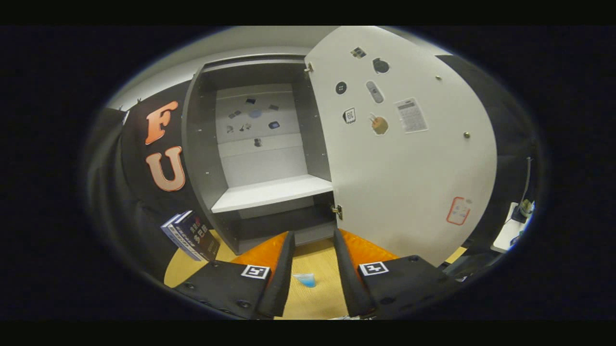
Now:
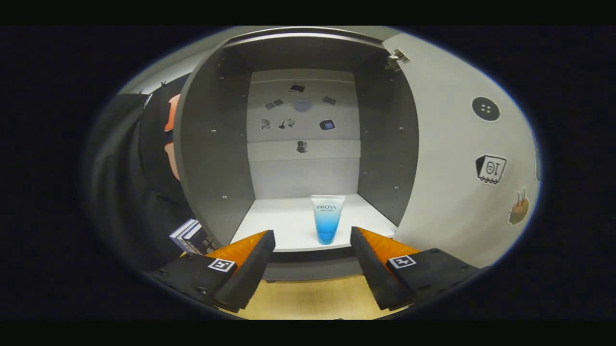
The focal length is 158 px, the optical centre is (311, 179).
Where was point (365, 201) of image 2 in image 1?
[312, 175]
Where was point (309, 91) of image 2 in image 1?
[259, 102]
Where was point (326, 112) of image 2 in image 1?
[272, 116]
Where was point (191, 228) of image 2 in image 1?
[181, 217]
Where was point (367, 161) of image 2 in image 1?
[306, 145]
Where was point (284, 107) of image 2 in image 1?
[242, 116]
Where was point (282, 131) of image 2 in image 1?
[242, 133]
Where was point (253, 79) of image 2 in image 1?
[218, 96]
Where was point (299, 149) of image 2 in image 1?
[256, 144]
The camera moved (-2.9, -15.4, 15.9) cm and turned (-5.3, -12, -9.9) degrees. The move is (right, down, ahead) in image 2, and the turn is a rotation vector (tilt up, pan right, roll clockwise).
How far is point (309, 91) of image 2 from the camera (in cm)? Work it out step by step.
Same point in image 1: (259, 102)
Lens distortion: too large to triangulate
Depth ~ 47.3 cm
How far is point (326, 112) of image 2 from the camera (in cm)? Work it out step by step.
Same point in image 1: (272, 116)
Lens distortion: too large to triangulate
Depth ~ 50.1 cm
